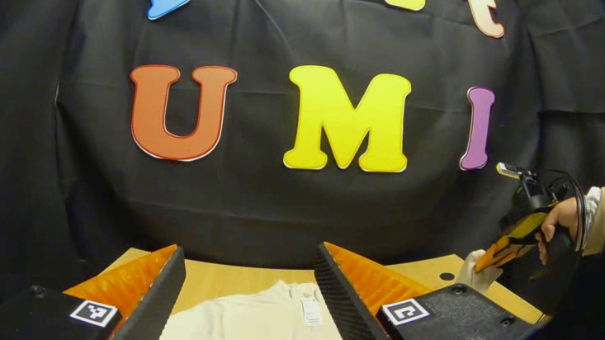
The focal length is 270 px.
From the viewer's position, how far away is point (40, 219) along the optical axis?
0.48 metres

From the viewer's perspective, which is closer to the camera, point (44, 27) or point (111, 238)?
point (44, 27)

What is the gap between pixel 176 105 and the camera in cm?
59.3

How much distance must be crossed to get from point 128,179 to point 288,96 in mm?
493

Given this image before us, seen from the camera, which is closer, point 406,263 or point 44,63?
point 44,63

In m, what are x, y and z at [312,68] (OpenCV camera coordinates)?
(0.031, -0.276, 0.599)

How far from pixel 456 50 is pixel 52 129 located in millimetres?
1261

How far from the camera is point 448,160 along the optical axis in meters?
0.69

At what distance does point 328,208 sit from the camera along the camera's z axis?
667mm

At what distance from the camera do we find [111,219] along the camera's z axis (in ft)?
2.07

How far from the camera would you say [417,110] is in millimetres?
658

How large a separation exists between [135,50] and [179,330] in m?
0.79

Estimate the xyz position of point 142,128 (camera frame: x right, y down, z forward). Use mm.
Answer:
(-414, -116, 587)

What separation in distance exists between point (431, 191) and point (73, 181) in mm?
1066

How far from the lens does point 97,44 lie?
0.51 m

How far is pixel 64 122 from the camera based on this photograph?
20.58 inches

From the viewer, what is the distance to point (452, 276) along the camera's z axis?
63.7cm

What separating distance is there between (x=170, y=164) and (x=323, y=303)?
21.02 inches

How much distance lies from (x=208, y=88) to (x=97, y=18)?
0.48 m

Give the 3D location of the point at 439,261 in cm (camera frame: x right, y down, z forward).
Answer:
(46.0, 34.7, 74.0)
